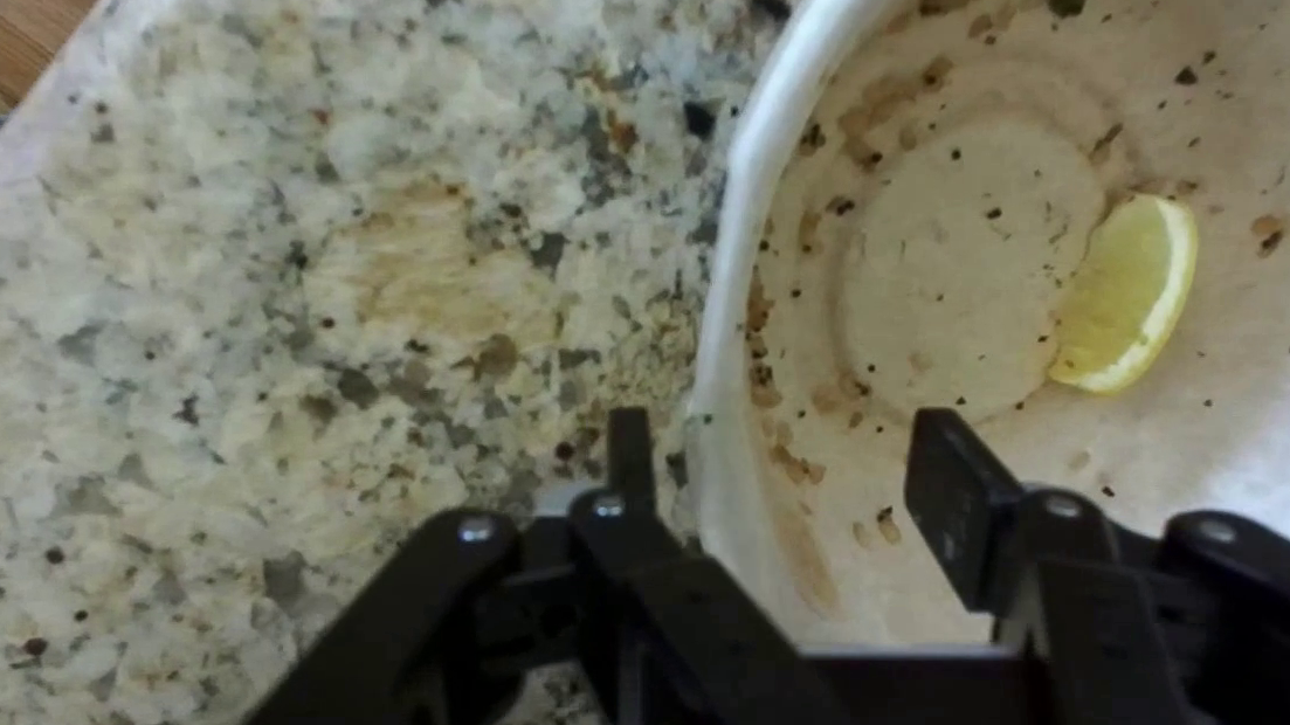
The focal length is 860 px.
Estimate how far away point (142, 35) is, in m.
0.157
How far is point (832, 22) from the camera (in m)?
0.137
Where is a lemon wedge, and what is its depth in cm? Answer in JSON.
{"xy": [1129, 296], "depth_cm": 22.6}
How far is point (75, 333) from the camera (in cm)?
16.8
